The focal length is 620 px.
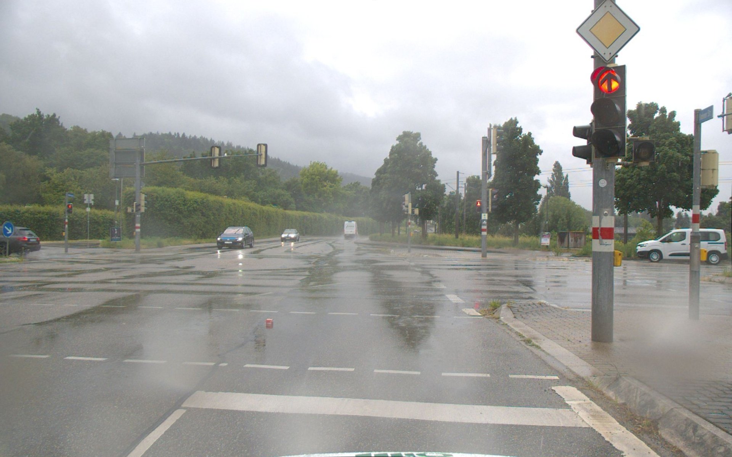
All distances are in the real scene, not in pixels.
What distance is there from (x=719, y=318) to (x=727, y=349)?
10.5ft

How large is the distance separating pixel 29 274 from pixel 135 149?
11.4 meters

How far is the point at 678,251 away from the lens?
3260 centimetres

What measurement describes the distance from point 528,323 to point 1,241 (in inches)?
949

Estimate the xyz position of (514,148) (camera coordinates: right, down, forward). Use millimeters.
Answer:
(10427, -5300, 45014)

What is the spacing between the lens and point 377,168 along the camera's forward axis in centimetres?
6576

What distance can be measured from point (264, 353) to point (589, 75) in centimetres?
545

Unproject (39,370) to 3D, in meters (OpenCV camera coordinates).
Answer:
(-3.41, 1.43, 6.31)

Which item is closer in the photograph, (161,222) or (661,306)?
(661,306)

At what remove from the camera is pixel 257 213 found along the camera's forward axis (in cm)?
7564

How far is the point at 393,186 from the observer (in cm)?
5359

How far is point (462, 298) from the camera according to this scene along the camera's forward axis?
504 inches

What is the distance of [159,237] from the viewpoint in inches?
1735

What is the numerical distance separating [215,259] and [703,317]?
19.9 meters

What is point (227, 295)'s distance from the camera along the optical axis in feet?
42.8

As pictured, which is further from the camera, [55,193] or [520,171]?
[55,193]

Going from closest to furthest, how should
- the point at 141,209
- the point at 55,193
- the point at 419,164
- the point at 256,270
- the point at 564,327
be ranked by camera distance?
the point at 564,327, the point at 256,270, the point at 141,209, the point at 419,164, the point at 55,193

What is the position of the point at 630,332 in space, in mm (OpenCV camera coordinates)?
(3609, 1431, 8585)

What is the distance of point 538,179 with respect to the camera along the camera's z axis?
153 ft

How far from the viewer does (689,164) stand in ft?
130

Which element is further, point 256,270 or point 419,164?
point 419,164

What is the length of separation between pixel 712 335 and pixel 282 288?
351 inches

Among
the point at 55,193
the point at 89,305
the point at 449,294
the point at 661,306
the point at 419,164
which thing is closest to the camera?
the point at 89,305
